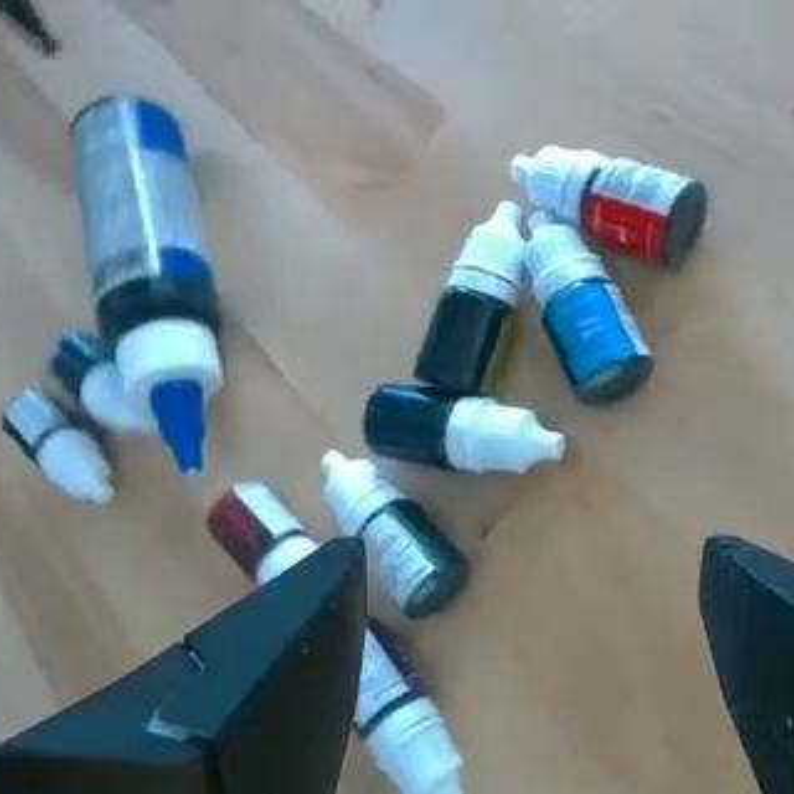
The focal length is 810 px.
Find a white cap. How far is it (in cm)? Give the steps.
Pixel: (497, 437)
Edge pixels: (448, 432), (564, 438)
Span in the image = √((564 - 448)² + (438 - 432)²) = 116 px
Physical span ≈ 2.7 cm
Distance = focal length × physical span / span in the image = 810 × 2.7 / 116 = 18.9 cm
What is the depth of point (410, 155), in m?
0.228
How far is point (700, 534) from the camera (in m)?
0.173
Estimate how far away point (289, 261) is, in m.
0.241
